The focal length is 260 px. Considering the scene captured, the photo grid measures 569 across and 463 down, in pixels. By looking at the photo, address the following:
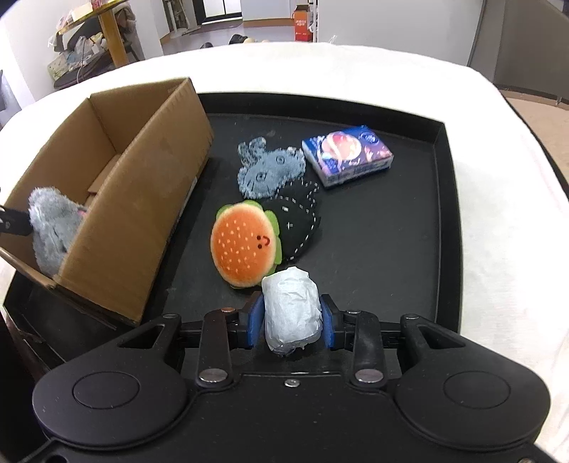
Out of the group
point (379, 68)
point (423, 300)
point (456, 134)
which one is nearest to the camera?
point (423, 300)

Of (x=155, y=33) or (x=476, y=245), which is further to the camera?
(x=155, y=33)

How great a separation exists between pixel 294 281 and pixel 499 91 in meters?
0.651

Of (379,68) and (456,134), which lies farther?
(379,68)

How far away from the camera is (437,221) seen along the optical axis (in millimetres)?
209

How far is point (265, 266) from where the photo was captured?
0.173 m

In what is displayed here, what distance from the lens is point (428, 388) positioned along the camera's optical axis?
4.8 centimetres

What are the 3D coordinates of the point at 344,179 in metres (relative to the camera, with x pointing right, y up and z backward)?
(0.047, 0.049, -0.230)

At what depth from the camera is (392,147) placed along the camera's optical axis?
0.847ft

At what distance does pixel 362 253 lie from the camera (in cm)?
19.7

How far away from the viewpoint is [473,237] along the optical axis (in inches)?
7.87

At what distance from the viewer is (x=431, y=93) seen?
347 millimetres

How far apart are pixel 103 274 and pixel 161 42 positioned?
3.080 m

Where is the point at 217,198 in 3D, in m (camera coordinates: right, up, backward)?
(-0.068, 0.033, -0.234)

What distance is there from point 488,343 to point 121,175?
11.27 inches

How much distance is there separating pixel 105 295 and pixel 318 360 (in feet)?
0.465

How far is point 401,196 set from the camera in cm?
22.4
